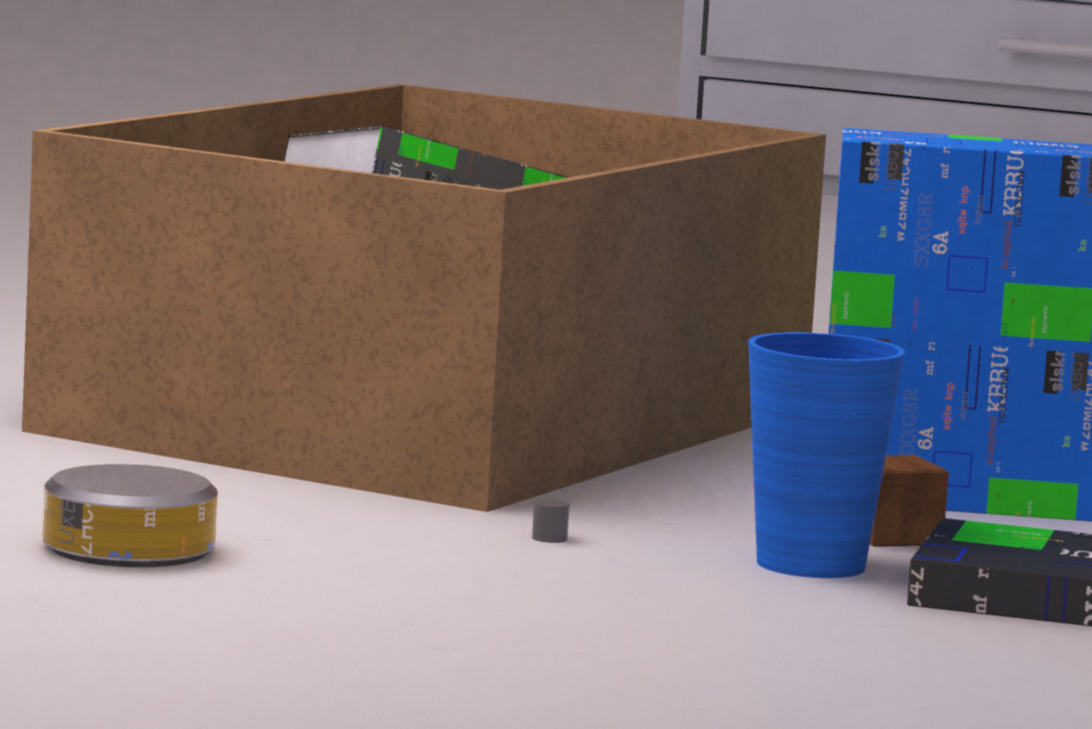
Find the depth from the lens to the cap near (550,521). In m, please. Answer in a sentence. It's 2.07 m away.
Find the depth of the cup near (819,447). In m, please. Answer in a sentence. It's 2.01 m away.
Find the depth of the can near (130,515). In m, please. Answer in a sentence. It's 1.96 m away.
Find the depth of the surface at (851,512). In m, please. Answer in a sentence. It's 2.03 m away.
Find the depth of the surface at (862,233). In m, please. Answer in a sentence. It's 2.19 m away.
